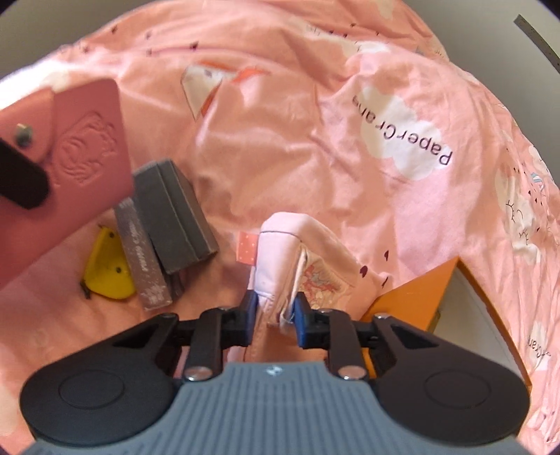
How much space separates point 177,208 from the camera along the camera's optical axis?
0.165 metres

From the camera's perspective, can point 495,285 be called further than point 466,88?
No

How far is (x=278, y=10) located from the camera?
38.0cm

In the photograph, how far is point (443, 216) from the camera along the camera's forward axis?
0.935ft

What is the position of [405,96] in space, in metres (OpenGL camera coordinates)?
(0.200, 0.214, -0.328)

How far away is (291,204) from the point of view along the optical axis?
261 mm

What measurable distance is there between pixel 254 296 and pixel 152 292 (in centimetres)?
8.9

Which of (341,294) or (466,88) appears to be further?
(466,88)

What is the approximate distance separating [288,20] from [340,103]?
0.223 metres

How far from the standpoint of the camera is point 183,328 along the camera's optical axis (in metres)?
0.085

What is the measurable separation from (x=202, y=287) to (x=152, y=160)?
0.123m

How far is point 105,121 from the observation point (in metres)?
0.091

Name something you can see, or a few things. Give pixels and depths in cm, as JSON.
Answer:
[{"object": "brown photo-card box", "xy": [140, 259], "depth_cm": 17.2}, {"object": "pale pink pouch", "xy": [284, 252], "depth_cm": 13.9}, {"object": "dark grey box", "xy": [175, 217], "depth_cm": 16.4}, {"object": "yellow tape measure", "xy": [109, 273], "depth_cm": 18.2}, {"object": "pink quilt", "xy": [315, 123], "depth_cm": 31.2}, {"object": "orange box", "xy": [413, 298], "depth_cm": 18.5}]

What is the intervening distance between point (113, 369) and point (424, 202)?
1.165ft

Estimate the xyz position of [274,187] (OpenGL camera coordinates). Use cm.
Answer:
(-0.1, 4.8, -26.1)

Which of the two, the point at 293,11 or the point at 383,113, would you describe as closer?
the point at 383,113

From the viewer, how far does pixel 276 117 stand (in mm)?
283

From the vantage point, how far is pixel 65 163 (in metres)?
0.080
